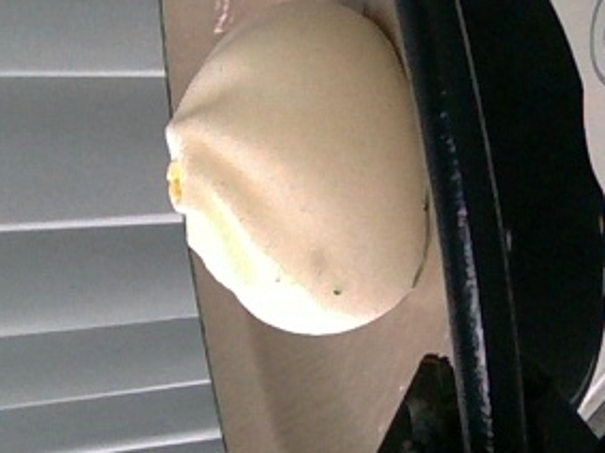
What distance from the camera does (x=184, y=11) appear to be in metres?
0.25

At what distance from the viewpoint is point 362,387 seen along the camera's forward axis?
0.19 metres

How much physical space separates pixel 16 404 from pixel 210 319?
0.68 meters

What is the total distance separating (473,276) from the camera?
0.239 feet

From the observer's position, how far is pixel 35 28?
20.40 inches

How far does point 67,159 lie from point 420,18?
59.0 cm

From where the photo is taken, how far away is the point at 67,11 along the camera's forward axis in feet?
1.70

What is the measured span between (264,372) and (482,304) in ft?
0.55

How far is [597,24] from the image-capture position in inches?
10.51

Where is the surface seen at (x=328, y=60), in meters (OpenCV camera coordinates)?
(0.004, -0.028, 0.143)

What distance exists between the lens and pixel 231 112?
0.476 ft

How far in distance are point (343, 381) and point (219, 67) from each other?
80mm

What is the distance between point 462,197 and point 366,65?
2.95 inches

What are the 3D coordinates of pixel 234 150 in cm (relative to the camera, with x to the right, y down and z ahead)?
(-1.1, -1.3, 14.3)

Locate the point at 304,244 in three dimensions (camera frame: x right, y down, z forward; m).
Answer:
(0.001, 0.003, 0.139)

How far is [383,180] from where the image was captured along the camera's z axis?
0.14 metres

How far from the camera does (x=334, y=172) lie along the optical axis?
0.449 ft
